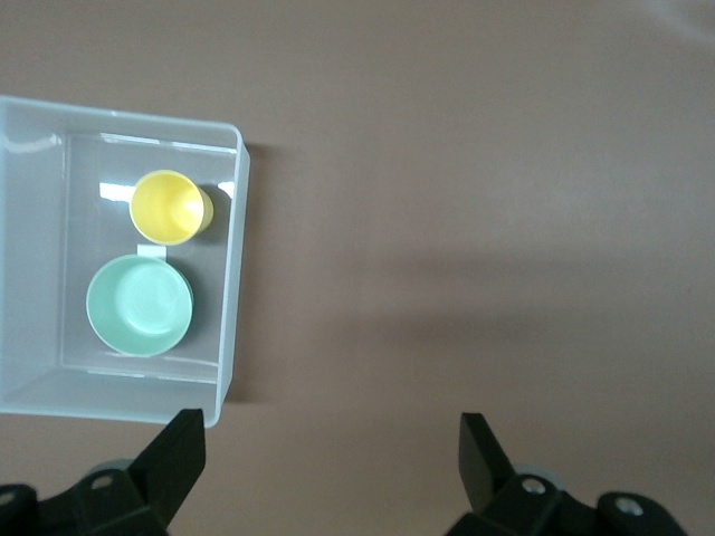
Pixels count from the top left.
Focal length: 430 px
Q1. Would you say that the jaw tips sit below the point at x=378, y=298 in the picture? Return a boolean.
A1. true

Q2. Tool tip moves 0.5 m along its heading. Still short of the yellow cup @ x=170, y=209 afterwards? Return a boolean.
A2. false

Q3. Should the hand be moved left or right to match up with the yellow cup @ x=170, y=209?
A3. left

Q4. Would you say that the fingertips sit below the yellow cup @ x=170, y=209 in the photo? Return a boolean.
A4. true

